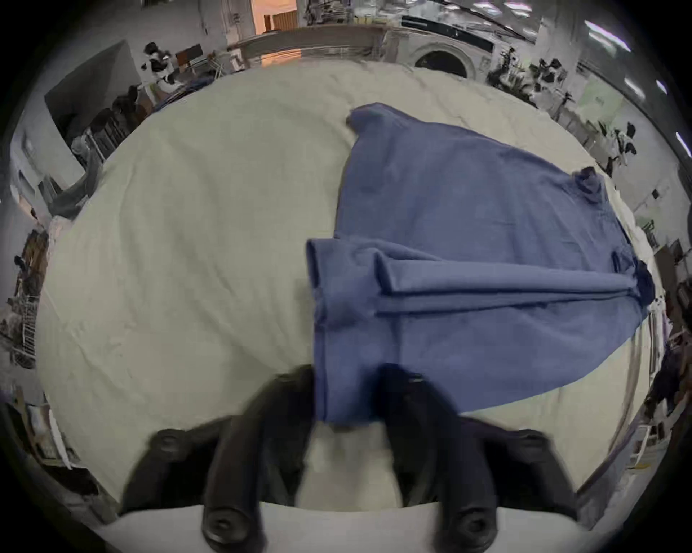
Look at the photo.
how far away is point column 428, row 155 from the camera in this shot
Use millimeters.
Close to 193 mm.
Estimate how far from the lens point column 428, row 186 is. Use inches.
About 7.2 in.
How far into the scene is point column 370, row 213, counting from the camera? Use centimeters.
About 17.0 cm from the camera.
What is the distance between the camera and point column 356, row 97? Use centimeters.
Depth: 25.4 cm.
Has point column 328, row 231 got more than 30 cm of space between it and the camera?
no
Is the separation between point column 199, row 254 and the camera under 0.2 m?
yes
